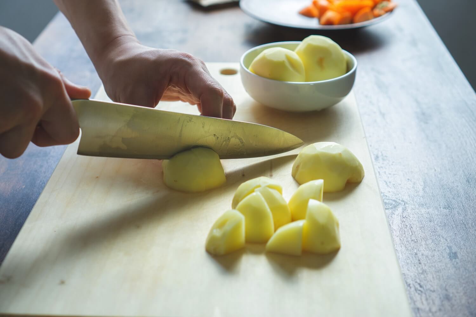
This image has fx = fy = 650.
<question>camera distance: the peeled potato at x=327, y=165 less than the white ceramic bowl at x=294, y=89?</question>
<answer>yes</answer>
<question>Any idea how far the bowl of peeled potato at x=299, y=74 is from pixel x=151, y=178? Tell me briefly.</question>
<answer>Roughly 0.18 meters in a straight line.</answer>
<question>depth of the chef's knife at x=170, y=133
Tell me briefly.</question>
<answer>Depth: 0.57 meters.</answer>
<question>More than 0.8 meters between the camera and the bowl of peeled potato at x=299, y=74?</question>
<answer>no</answer>
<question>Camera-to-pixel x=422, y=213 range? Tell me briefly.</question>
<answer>About 0.56 meters.</answer>
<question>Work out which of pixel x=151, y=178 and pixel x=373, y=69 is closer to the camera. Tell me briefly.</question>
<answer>Pixel x=151, y=178, by the look of it.</answer>
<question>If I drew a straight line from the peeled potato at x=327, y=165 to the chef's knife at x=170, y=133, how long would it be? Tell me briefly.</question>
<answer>Just about 0.14 meters.</answer>
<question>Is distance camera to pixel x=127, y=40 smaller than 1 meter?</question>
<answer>yes</answer>
